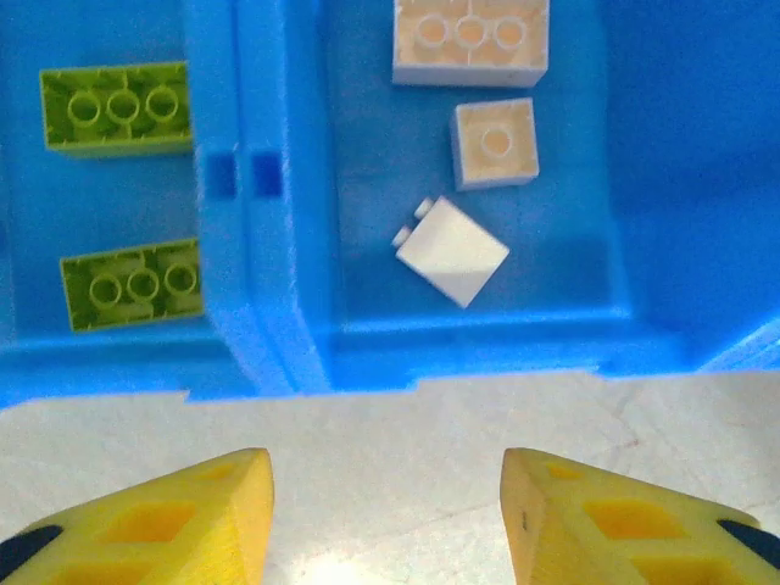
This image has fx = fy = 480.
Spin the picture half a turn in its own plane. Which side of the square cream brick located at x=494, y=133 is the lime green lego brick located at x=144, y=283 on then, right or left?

right

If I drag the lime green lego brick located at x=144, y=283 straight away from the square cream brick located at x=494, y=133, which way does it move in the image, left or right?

left

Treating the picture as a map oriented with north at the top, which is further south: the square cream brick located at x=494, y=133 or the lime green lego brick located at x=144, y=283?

the lime green lego brick

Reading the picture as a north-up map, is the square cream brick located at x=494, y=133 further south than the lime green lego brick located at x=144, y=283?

no

